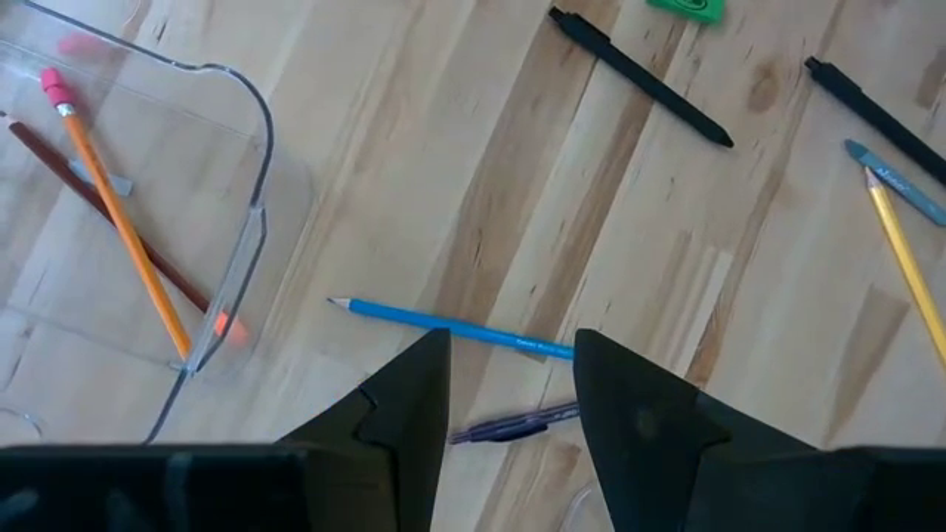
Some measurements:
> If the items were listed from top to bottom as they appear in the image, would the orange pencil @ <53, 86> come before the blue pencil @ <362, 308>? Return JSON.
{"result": "yes"}
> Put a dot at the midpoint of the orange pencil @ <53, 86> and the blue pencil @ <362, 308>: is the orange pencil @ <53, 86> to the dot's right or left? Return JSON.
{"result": "left"}
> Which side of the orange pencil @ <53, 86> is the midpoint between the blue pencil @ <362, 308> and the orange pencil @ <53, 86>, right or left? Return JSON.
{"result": "right"}
